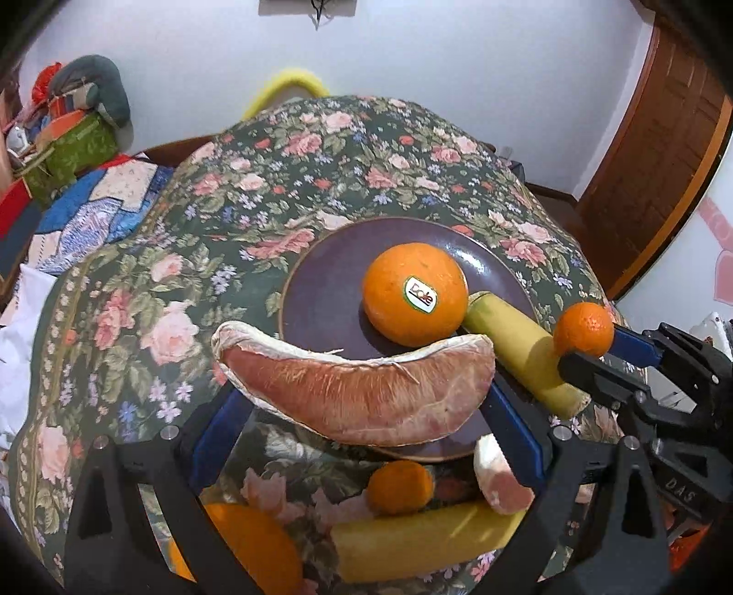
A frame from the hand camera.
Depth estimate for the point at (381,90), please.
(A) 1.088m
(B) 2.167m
A
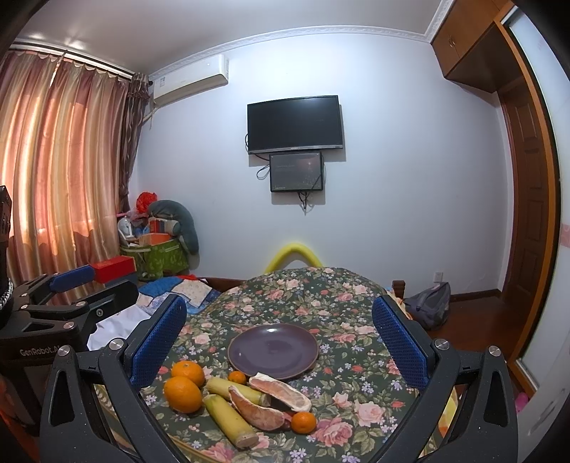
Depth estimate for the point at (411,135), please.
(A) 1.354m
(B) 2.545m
A
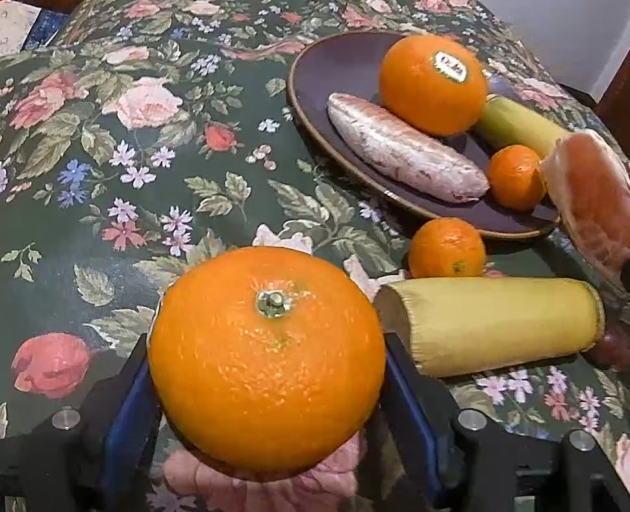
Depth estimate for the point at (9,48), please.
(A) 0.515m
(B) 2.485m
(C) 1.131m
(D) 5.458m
A
